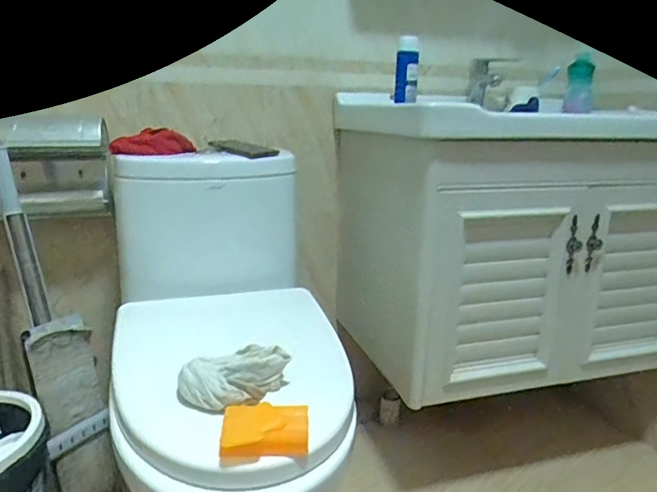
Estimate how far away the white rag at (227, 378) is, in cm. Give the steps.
Edge pixels: (177, 387), (291, 360)
Real size ≈ 15.7 cm
Apparent size = √((291 − 177)² + (387 − 360)²) = 117 px
Focal length ≈ 510 px
Distance from the camera = focal length × real size / apparent size = 510 × 15.7 / 117 = 68.4 cm
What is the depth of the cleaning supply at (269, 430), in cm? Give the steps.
Edge pixels: (221, 431), (308, 428)
Real size ≈ 10.1 cm
Apparent size = √((308 − 221)² + (431 − 428)²) = 87 px
Distance from the camera = focal length × real size / apparent size = 510 × 10.1 / 87 = 59.2 cm
